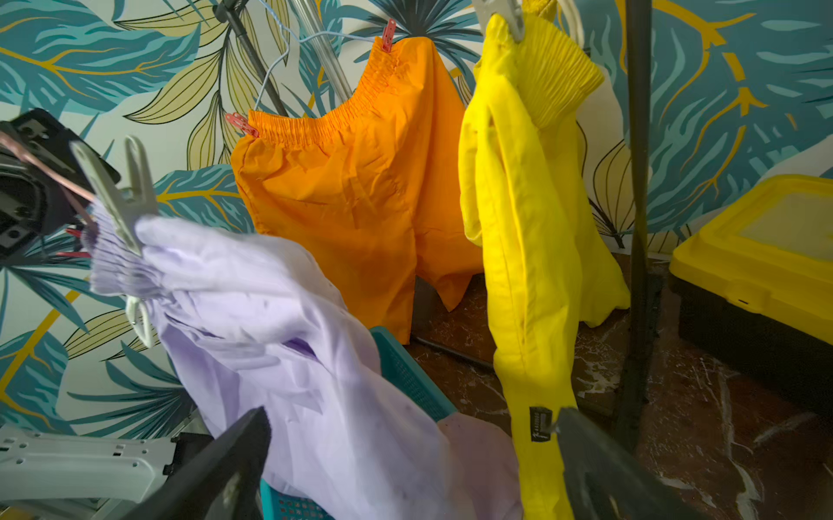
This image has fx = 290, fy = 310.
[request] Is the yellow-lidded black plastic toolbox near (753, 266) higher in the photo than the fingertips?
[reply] Yes.
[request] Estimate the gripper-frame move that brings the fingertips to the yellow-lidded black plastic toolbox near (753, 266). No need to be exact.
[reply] The gripper should go 0.34 m to the right, 0.05 m down and 0.20 m forward.
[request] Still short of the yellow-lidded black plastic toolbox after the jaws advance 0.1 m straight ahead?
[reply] yes
